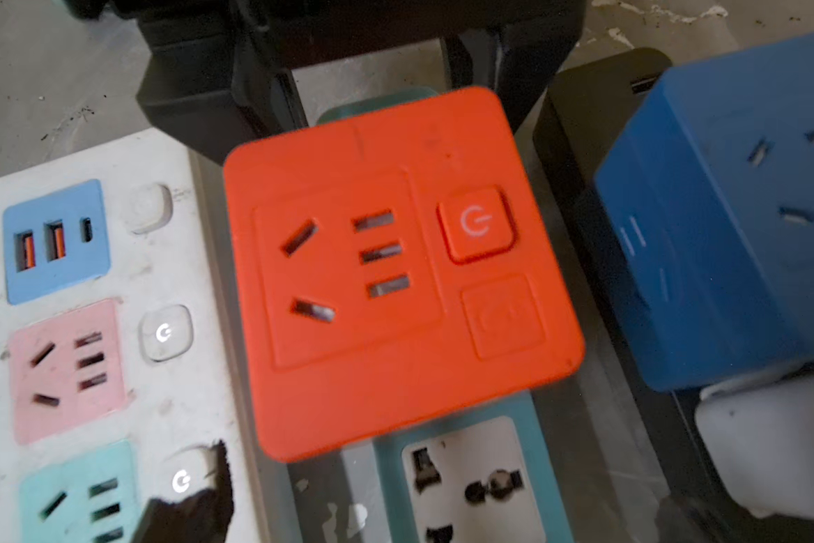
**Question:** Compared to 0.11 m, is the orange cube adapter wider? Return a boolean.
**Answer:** False

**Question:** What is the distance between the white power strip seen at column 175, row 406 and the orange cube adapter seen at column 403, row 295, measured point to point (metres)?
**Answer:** 0.097 m

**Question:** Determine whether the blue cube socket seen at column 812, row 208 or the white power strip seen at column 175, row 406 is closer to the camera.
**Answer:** The blue cube socket

